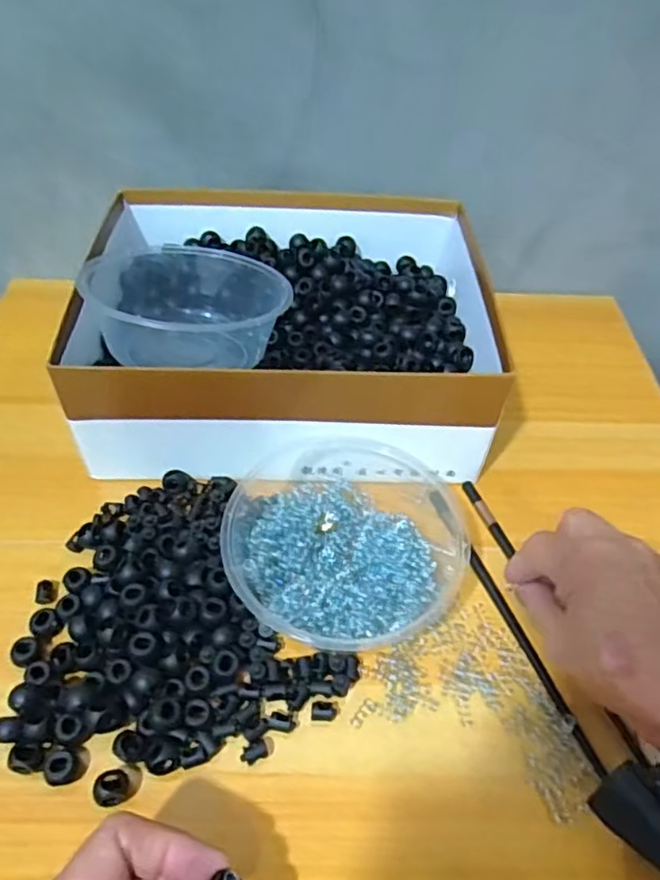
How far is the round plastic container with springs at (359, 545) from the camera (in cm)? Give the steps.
Endpoints: (219, 544), (470, 544)
Real size ≈ 16.3 cm
Apparent size = 470 − 219 = 251 px
Focal length ≈ 630 px
Depth = focal length × real size ÷ apparent size = 630 × 16.3 ÷ 251 = 40.9 cm
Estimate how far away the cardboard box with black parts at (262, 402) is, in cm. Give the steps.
Endpoints: (46, 364), (513, 367)
Real size ≈ 37.1 cm
Apparent size = √((513 − 46)² + (367 − 364)²) = 467 px
Depth = focal length × real size ÷ apparent size = 630 × 37.1 ÷ 467 = 50.0 cm
